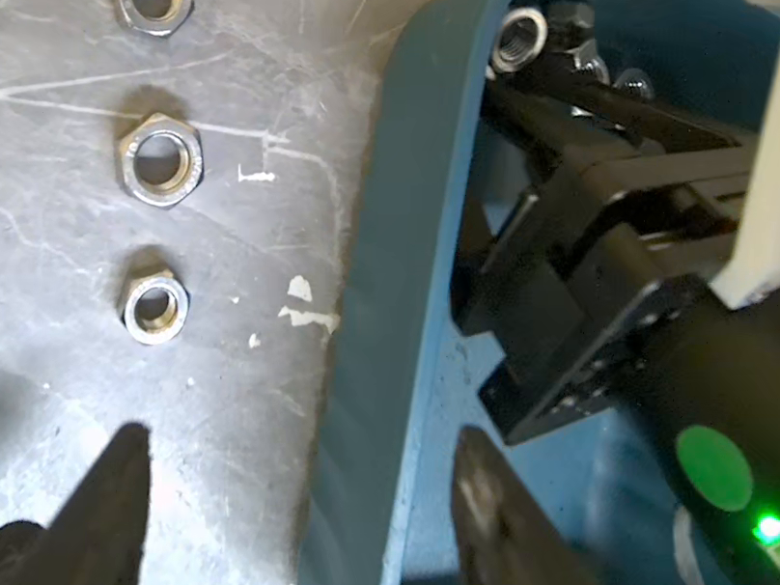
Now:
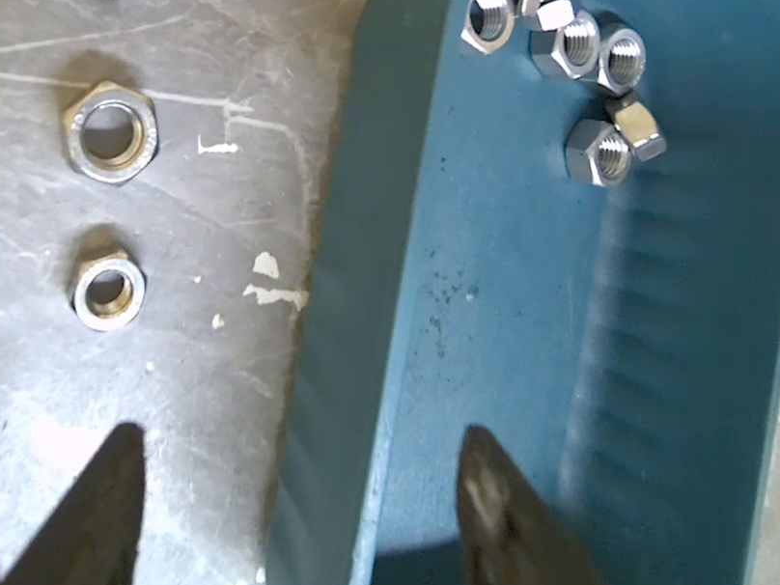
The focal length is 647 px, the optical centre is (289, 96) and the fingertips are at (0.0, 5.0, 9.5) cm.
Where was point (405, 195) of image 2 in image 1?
[431, 222]
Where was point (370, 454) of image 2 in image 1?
[398, 467]
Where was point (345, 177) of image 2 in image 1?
[374, 205]
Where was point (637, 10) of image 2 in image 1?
[652, 49]
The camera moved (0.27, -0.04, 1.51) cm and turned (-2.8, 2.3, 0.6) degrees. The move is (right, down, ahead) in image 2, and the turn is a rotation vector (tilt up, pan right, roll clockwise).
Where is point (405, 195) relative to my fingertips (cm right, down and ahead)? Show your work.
In image 1: (431, 222)
Lens distortion: small
Corrected for the turn = (431, 222) rotated by (2.8, -2.3, -0.6) degrees = (404, 187)
Shift in y = 187 - 195 = -8 px, too small to triangulate
Depth by eye ≈ 15.6 cm
Right of the camera ≈ 2.8 cm
Down from the camera ≈ 2.2 cm
Offset = (right, down, depth) - fingertips = (2.8, 2.2, 15.6) - (0.0, 5.0, 9.5) = (2.8, -2.8, 6.1) cm
Between the fingers? no
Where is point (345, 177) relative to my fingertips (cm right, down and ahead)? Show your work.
In image 1: (374, 205)
Lens distortion: small
Corrected for the turn = (374, 205) rotated by (2.8, -2.3, -0.6) degrees = (348, 172)
Shift in y = 172 - 177 = -5 px, too small to triangulate
Depth by eye ≈ 19.8 cm
Right of the camera ≈ 1.7 cm
Down from the camera ≈ 2.3 cm
Offset = (right, down, depth) - fingertips = (1.7, 2.3, 19.8) - (0.0, 5.0, 9.5) = (1.7, -2.7, 10.3) cm
Between the fingers? no
